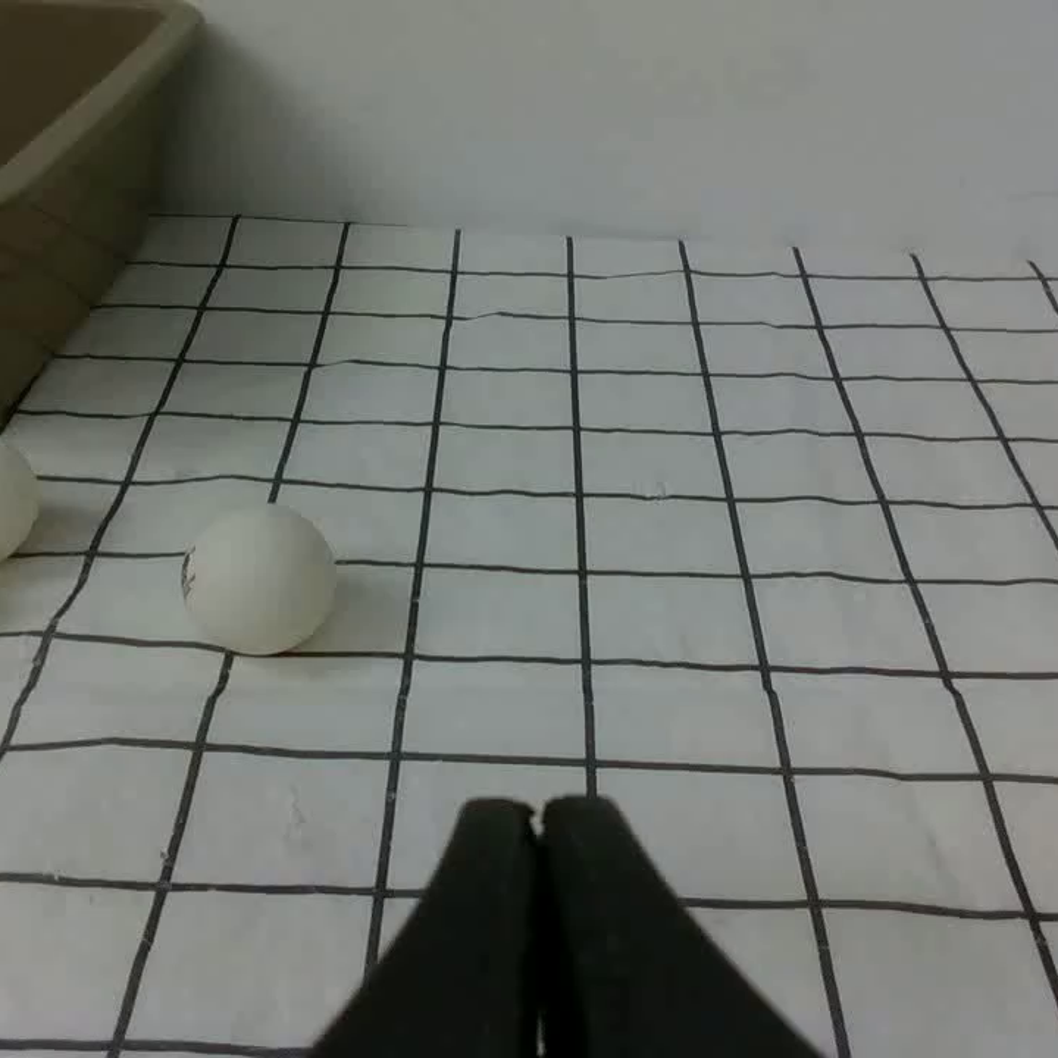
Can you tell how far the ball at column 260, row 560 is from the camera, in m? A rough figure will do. 0.34 m.
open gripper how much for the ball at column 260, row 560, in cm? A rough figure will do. 4 cm.
